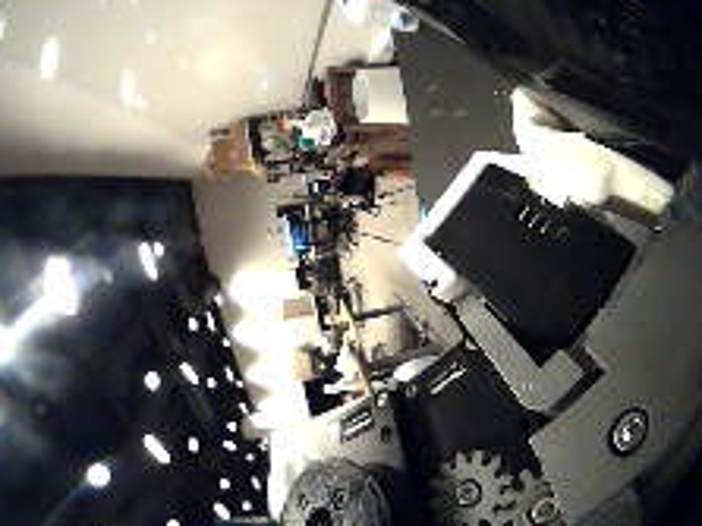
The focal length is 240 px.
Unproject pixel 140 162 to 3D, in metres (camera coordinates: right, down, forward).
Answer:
(-2.879, -1.361, 2.303)

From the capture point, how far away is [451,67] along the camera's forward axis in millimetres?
409

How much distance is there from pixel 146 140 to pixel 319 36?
2.117 m

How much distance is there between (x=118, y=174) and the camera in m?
2.541

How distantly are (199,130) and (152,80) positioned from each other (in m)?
1.186

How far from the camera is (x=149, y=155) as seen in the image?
7.178 ft

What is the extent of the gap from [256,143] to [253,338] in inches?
207.60

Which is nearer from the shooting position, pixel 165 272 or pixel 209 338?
pixel 165 272

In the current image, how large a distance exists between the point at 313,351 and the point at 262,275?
88.53 inches

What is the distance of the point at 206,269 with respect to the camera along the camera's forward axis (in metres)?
5.502

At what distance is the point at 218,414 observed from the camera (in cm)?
458.0

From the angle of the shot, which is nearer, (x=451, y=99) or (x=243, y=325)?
(x=451, y=99)

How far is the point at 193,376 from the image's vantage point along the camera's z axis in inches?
158.58

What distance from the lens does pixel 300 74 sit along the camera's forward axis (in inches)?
48.43

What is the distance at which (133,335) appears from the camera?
108.23 inches

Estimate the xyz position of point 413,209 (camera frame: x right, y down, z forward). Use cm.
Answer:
(62.2, -51.1, 227.7)

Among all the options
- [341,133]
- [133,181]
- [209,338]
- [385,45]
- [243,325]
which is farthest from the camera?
[243,325]

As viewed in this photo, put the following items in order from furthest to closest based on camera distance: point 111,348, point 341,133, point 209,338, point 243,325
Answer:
1. point 243,325
2. point 209,338
3. point 111,348
4. point 341,133

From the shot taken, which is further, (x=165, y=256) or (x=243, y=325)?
(x=243, y=325)

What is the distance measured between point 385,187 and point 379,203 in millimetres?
301

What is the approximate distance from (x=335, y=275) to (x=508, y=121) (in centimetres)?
534.1

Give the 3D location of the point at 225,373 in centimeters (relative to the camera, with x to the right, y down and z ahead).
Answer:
(-316.5, 295.6, 538.6)

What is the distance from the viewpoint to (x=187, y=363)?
3.926 metres
